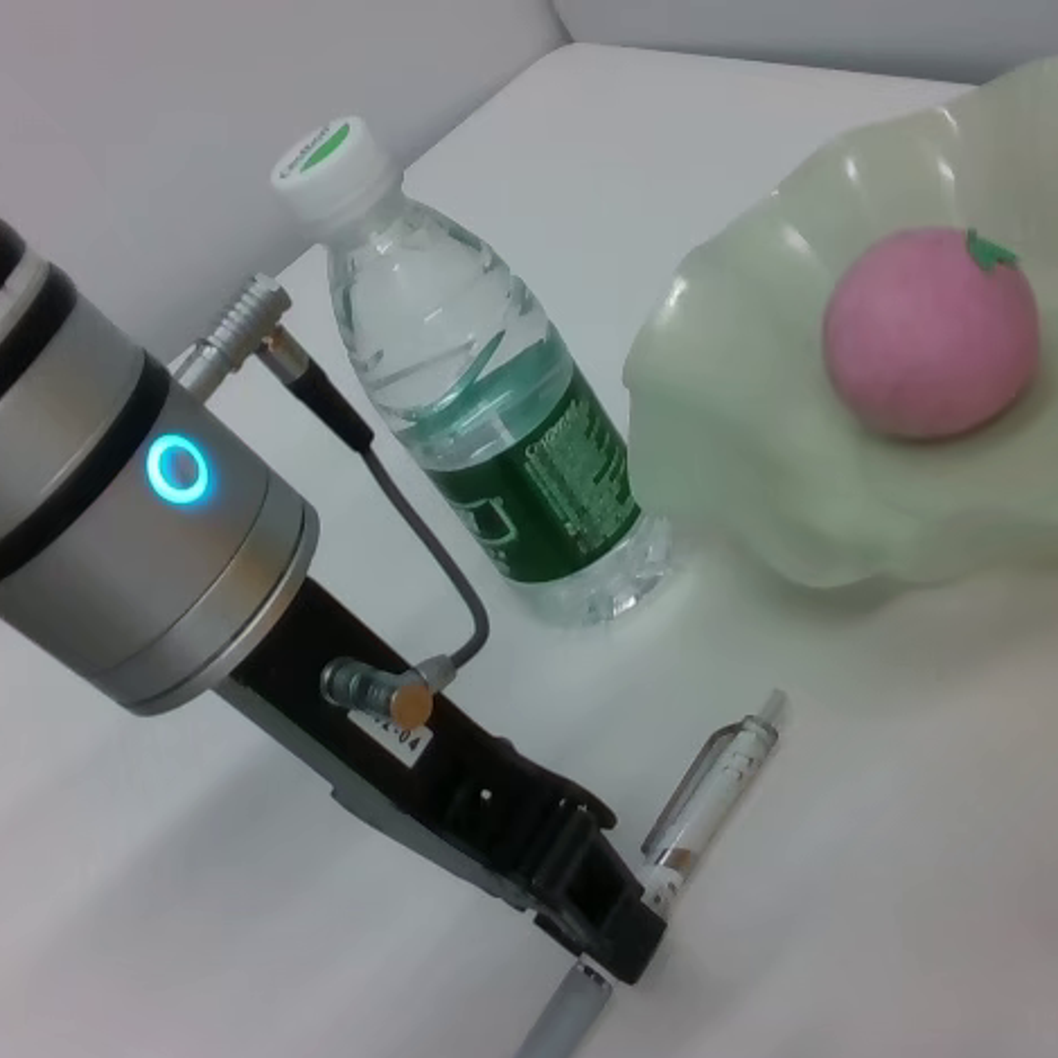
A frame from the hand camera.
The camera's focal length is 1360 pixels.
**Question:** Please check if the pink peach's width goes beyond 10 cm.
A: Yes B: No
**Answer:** B

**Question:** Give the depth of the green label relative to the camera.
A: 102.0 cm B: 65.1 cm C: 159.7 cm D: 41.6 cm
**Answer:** D

